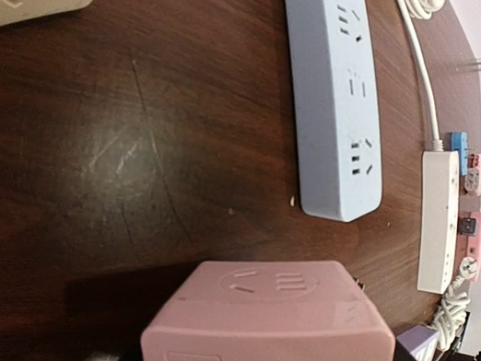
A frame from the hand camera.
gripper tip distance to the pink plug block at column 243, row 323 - 38 millimetres
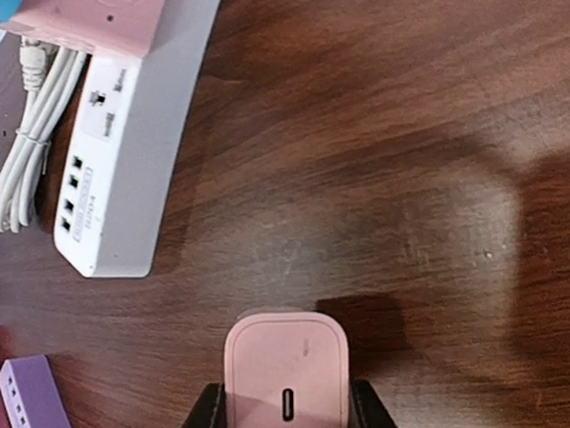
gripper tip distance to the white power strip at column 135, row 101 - 126 millimetres
